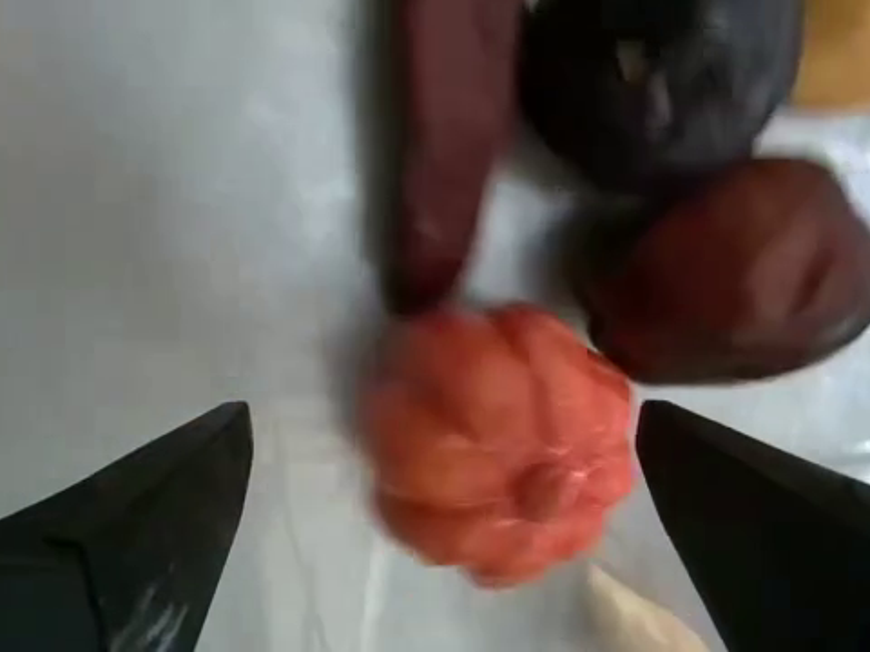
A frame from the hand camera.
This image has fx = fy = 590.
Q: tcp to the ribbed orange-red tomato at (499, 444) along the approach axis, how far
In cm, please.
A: 3 centimeters.
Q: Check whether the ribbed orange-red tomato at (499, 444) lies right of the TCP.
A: Yes.
